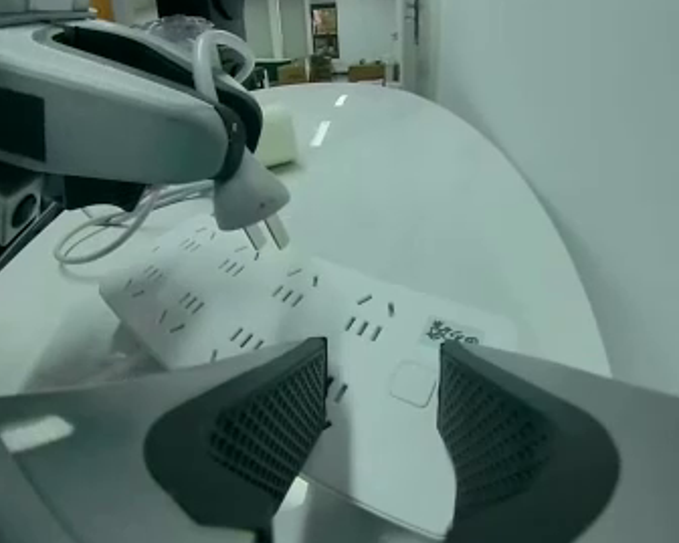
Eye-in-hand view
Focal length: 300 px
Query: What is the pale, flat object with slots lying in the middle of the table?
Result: It is a white power strip with many sockets.
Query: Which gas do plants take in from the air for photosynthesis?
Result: Carbon dioxide
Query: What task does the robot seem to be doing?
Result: It seems to be plugging a plug into a socket.
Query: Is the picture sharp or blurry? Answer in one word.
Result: Blurry
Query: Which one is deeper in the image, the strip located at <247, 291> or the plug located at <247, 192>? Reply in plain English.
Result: Comparing the strip located at <247, 291> and the plug located at <247, 192>, the more distant object is the strip.
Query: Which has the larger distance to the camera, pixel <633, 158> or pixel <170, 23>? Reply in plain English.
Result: Of pixel <633, 158> and pixel <170, 23>, the camera is farther from pixel <170, 23>.
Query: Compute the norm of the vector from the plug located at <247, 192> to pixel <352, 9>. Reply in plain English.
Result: A string stretched from the plug located at <247, 192> to pixel <352, 9> would measure 478 cm.
